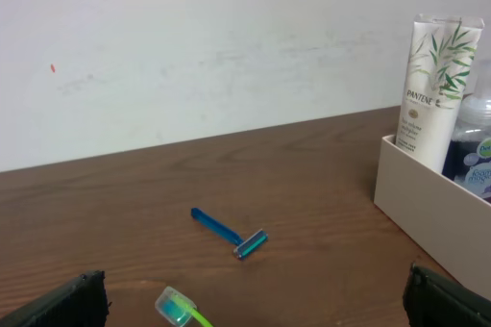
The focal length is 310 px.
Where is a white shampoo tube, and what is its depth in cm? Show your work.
Position in the image: (446, 35)
Opposite edges: (406, 80), (461, 96)
Size in pixels = sqrt((461 - 406)^2 + (96 - 80)^2) = 57 px
Physical size ≈ 5.1 cm
Distance = focal length * physical size / size in pixels = 310 * 5.1 / 57 = 27.7 cm
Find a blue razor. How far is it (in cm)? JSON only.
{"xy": [248, 246], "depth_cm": 33.6}
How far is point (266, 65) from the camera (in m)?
0.567
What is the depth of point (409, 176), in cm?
30.7
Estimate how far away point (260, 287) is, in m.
0.301
